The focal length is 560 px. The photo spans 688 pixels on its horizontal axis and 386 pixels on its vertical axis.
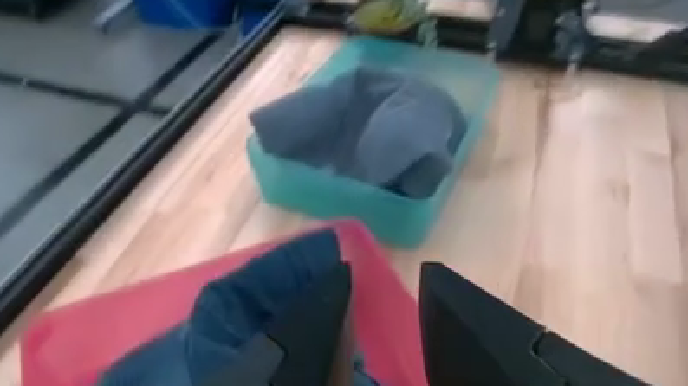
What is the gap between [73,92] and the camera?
221.8 cm

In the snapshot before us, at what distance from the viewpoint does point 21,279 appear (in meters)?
0.463

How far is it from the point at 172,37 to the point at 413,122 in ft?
7.697

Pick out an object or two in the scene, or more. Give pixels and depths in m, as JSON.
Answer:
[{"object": "blue hat", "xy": [220, 336], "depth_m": 0.334}]

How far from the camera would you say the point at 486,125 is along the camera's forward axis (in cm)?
65.6

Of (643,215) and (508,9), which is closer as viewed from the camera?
(643,215)

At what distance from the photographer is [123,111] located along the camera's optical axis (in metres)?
2.122

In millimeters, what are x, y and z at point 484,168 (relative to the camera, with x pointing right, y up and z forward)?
(148, 26, 596)

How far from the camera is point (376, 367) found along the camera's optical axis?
0.421 meters

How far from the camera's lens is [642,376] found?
418 millimetres

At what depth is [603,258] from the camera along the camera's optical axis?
50.4 cm

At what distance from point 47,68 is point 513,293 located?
7.972 ft

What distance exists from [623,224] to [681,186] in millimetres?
100

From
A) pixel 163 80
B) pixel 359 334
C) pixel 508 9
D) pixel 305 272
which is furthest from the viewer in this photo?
pixel 163 80

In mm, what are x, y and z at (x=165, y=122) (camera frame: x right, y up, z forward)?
(-202, 81, 632)

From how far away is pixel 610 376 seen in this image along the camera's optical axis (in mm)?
63

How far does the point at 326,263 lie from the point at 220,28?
2.433m

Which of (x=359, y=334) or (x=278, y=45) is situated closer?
(x=359, y=334)
